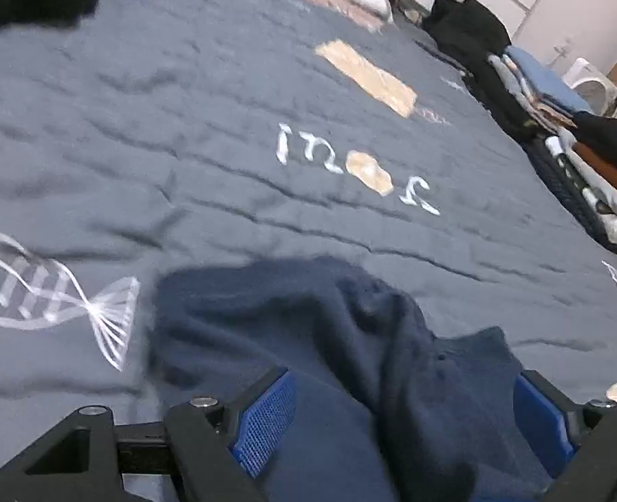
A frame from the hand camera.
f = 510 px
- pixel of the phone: phone not visible
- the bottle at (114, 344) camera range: bottle not found
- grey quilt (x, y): (183, 129)
